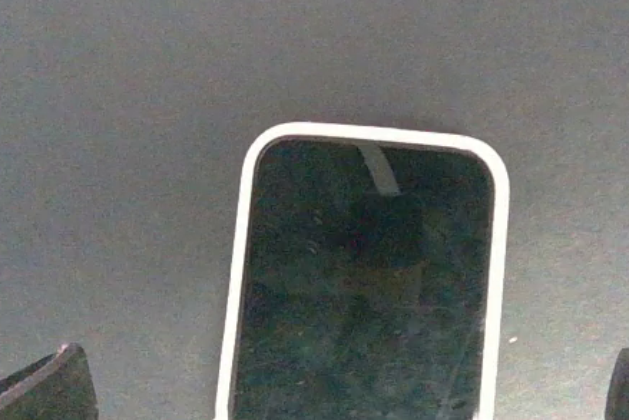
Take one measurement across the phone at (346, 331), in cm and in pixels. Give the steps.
Physical span: about 8.0 cm
Edges: (225, 324), (498, 341)
Span in pixels = sqrt((498 - 225)^2 + (341 - 324)^2) = 274 px
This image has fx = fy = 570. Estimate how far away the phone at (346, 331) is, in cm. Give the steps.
Distance = focal length * physical span / span in pixels = 570 * 8.0 / 274 = 16.6 cm
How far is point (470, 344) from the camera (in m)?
0.165
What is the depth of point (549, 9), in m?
0.172
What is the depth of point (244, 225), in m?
0.165
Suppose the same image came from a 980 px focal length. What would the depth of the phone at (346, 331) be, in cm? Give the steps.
Distance = focal length * physical span / span in pixels = 980 * 8.0 / 274 = 28.6 cm
